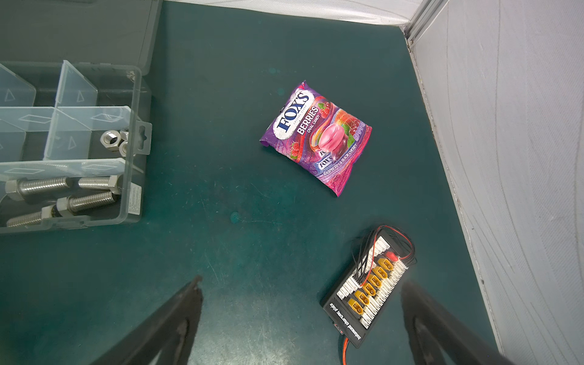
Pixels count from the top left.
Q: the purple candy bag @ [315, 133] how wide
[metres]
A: 0.142 metres
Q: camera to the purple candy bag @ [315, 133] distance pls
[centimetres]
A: 32.3 centimetres
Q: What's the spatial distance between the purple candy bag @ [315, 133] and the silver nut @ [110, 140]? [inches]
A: 11.5 inches
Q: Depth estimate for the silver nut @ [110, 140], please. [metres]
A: 0.288 metres
